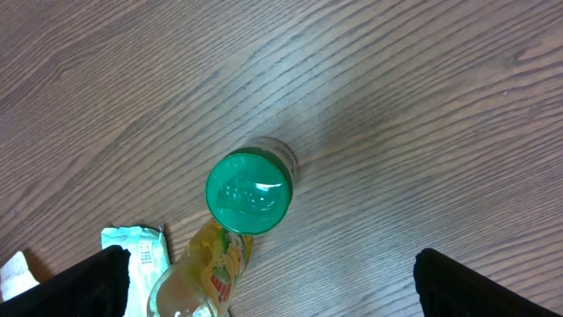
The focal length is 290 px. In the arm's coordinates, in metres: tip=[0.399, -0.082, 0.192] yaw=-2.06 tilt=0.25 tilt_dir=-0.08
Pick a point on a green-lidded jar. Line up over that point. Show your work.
Green-lidded jar: pixel (248, 191)
Spot straight below the gripper: (299, 152)
Offset right in the image ≈ -0.035 m
Offset up in the image ≈ -0.015 m
Image right, in the arm's axes = (cos(yaw), sin(yaw)) = (cos(-2.06), sin(-2.06)) = (-0.470, -0.883)
Image up, in the arm's axes = (-sin(yaw), cos(yaw)) = (0.883, -0.470)
Move = offset right * image right + offset up * image up = -0.035 * (-0.470, -0.883) + (-0.015) * (0.883, -0.470) = (0.003, 0.038) m
Target = tip + move = (0.399, -0.082) + (0.003, 0.038) = (0.402, -0.044) m
Length of the move = sqrt(0.003^2 + 0.038^2) = 0.038 m
Lined up before the move (within 0.02 m)? 0.038 >= 0.02, so no
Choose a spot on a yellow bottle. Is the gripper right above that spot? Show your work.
Yellow bottle: pixel (208, 273)
Spot straight below the gripper: (299, 152)
Offset right in the image ≈ -0.068 m
Offset up in the image ≈ -0.084 m
Image right, in the arm's axes = (cos(yaw), sin(yaw)) = (cos(-2.06), sin(-2.06)) = (-0.470, -0.883)
Image up, in the arm's axes = (-sin(yaw), cos(yaw)) = (0.883, -0.470)
Move = offset right * image right + offset up * image up = -0.068 * (-0.470, -0.883) + (-0.084) * (0.883, -0.470) = (-0.042, 0.100) m
Target = tip + move = (0.399, -0.082) + (-0.042, 0.100) = (0.357, 0.018) m
Length of the move = sqrt((-0.042)^2 + 0.100^2) = 0.108 m
Lined up (within 0.02 m)? 0.108 >= 0.02, so no
